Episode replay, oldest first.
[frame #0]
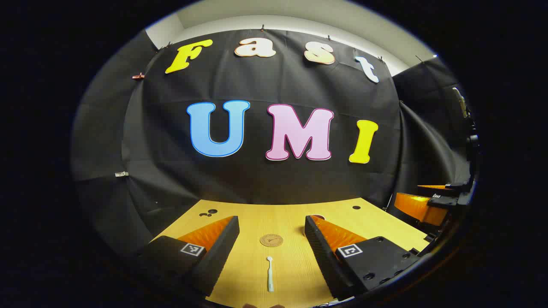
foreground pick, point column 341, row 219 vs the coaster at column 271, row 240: coaster at column 271, row 240
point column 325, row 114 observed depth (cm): 66.2
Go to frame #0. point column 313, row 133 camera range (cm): 68.2
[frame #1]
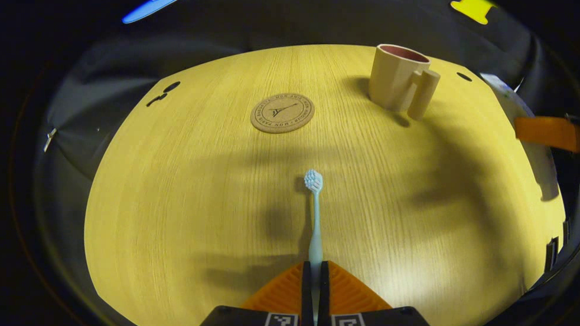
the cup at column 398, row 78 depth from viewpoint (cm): 19.5
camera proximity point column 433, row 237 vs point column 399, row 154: point column 433, row 237
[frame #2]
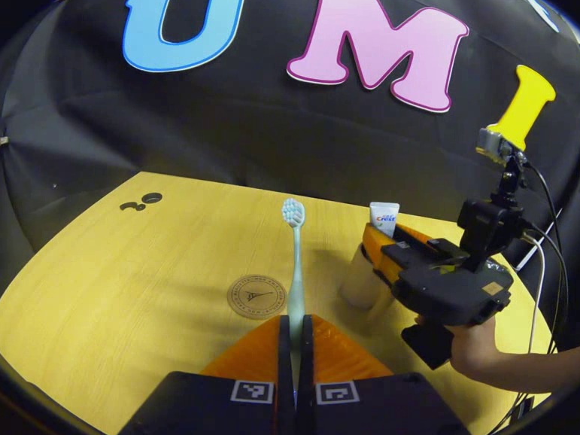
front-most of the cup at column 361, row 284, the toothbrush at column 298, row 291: toothbrush
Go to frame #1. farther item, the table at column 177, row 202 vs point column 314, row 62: point column 314, row 62
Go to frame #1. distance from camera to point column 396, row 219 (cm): 15.2
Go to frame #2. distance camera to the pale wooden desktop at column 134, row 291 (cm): 29.7
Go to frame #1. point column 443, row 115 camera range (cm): 22.7
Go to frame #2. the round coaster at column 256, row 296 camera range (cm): 34.1
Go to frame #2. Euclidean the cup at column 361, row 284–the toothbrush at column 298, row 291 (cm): 20.3
